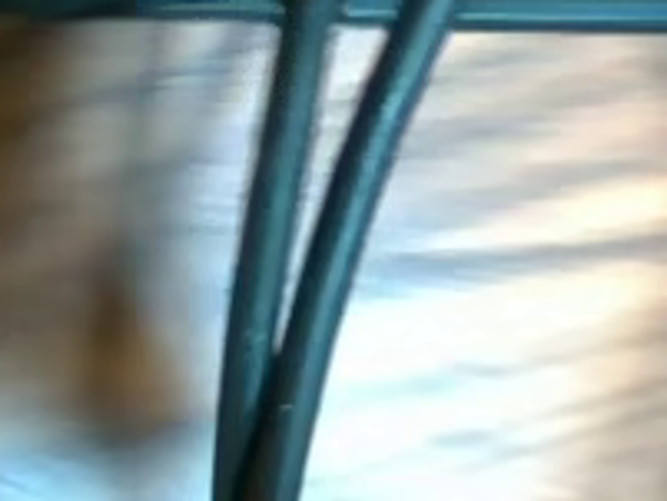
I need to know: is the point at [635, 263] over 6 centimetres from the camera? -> Yes.
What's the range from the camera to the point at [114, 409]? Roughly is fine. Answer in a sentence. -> From the lens, the point at [114, 409] is about 10 centimetres away.
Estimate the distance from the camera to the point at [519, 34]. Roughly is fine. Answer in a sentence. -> Looking through the camera, the point at [519, 34] is about 9 centimetres away.
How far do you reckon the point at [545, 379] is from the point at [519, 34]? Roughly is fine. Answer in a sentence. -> Taking depth into account, the point at [545, 379] and the point at [519, 34] are 4 centimetres apart.
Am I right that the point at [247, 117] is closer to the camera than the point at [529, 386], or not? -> Yes.
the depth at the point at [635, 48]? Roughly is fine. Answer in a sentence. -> The distance between the lens and the point at [635, 48] is 10 centimetres.
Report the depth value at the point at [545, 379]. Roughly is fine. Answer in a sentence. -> Measured from the camera, the point at [545, 379] is 11 centimetres away.
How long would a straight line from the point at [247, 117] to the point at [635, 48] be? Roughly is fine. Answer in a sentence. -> The point at [247, 117] and the point at [635, 48] sit about 4 centimetres from each other.
